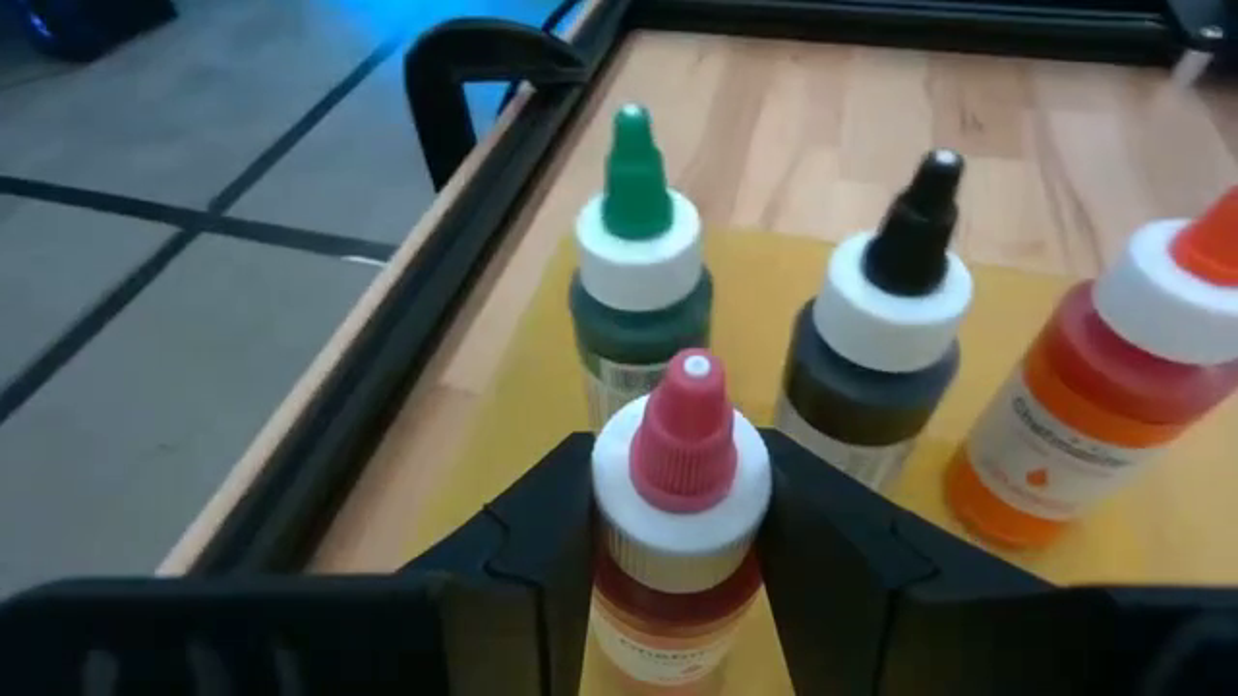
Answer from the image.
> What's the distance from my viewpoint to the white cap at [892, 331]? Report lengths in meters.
0.12 m
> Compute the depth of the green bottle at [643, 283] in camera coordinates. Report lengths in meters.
0.13 m
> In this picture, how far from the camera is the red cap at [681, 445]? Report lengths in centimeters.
8 cm
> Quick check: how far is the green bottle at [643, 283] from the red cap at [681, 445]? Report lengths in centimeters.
6 cm
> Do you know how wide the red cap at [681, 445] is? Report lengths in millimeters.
12 mm
